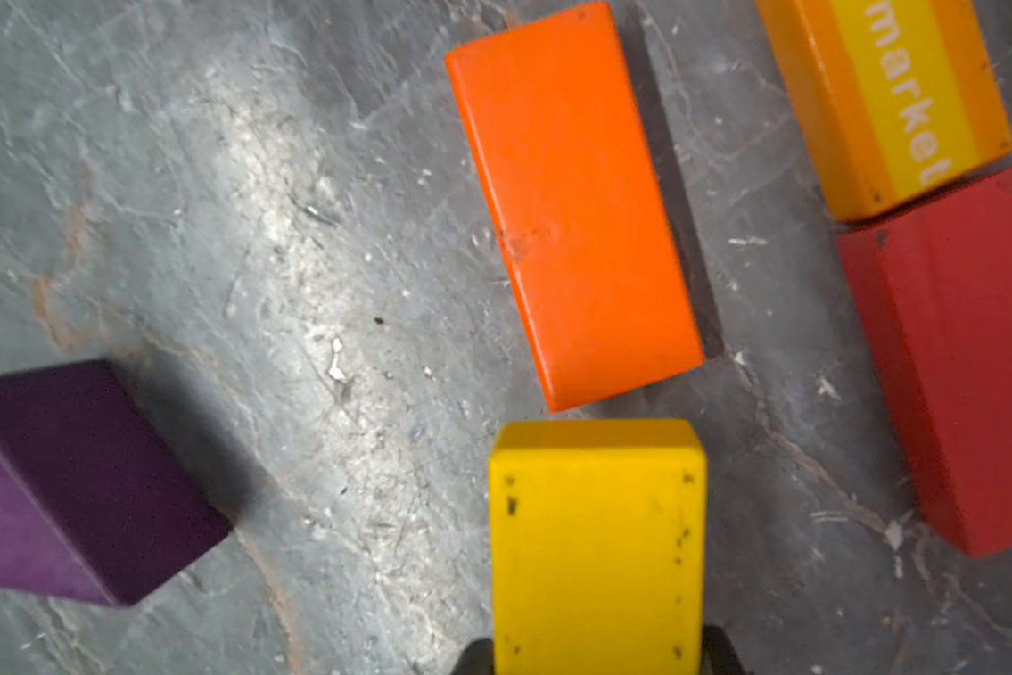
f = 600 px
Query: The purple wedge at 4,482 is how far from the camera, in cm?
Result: Around 9.3 centimetres.
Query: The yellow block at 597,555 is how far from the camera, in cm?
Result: Around 8.1 centimetres.
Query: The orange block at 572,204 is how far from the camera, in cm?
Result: Around 10.2 centimetres.
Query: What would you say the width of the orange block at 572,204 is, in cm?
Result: Roughly 2.8 centimetres.
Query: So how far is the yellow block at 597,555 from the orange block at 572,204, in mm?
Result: That's roughly 53 millimetres.
